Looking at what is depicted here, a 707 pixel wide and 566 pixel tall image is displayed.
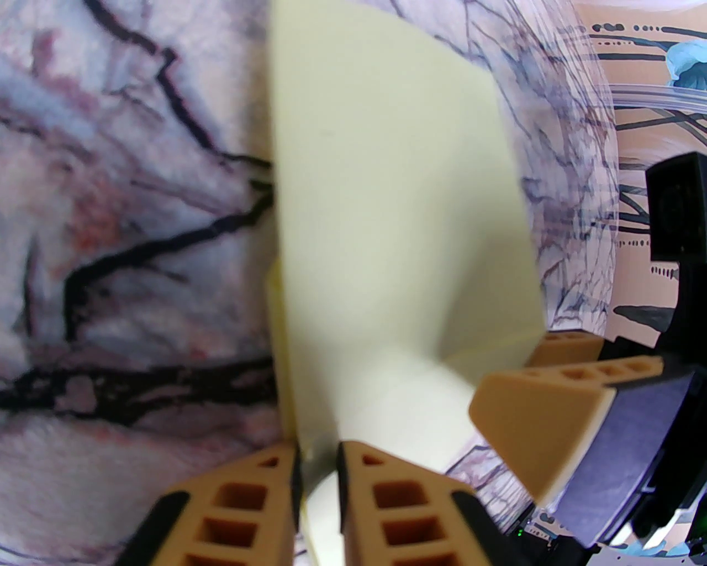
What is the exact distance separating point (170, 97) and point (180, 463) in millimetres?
79

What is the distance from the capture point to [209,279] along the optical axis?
7.3 cm

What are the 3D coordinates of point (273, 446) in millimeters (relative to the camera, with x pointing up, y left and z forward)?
(-44, 12, 85)

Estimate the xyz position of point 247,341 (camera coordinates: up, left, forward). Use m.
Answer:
(-0.015, 0.016, 0.080)

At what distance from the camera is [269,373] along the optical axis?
84mm

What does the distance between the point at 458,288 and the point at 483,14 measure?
0.131 m

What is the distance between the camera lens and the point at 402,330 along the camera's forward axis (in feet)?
0.359

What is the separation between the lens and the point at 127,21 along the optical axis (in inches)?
2.03

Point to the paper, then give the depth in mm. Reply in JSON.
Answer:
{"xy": [386, 193], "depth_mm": 98}

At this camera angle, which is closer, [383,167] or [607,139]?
[383,167]

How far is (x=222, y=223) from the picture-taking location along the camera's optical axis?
0.238 feet

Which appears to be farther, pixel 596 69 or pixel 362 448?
pixel 596 69

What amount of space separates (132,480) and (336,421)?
58mm

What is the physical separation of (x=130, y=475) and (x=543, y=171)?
229 mm

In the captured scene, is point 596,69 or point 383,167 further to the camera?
point 596,69

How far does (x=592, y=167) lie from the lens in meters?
0.279

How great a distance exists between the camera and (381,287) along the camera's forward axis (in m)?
0.102

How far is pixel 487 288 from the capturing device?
0.466 ft
